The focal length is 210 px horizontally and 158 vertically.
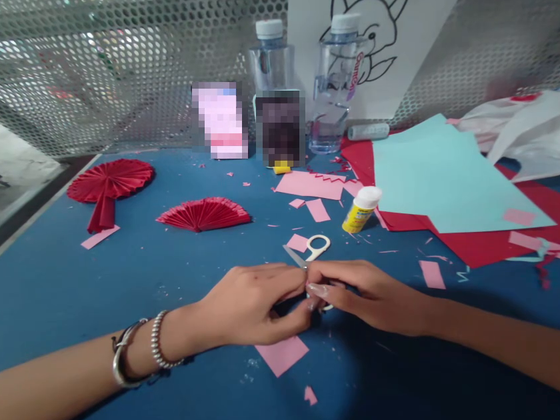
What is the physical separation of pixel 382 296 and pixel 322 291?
45 mm

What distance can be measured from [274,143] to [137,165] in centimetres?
28.0

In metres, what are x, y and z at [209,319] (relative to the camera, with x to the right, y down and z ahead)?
(-0.060, 0.124, 0.178)

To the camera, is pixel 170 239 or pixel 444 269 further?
pixel 170 239

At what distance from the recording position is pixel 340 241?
0.276m

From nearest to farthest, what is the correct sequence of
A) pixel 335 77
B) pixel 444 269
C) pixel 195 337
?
pixel 195 337, pixel 444 269, pixel 335 77

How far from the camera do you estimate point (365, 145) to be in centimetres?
42.6

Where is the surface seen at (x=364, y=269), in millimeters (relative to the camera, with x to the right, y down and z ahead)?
(72, 68, 183)

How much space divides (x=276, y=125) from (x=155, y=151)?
30.2cm

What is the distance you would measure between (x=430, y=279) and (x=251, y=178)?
0.313 metres

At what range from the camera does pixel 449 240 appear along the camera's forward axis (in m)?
0.266

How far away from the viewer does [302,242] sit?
0.274 m

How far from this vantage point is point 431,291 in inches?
8.95

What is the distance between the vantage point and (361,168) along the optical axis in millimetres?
377

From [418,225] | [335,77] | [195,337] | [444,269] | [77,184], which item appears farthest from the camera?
[77,184]

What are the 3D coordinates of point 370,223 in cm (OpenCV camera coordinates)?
(12.5, 2.5, 29.3)

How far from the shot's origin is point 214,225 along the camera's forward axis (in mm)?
295

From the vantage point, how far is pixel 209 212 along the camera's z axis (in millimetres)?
302

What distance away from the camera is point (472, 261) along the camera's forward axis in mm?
248

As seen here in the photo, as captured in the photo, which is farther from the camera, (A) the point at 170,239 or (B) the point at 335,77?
(B) the point at 335,77

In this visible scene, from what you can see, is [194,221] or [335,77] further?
[335,77]

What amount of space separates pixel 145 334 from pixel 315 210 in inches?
10.11

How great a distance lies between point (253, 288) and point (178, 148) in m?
0.455
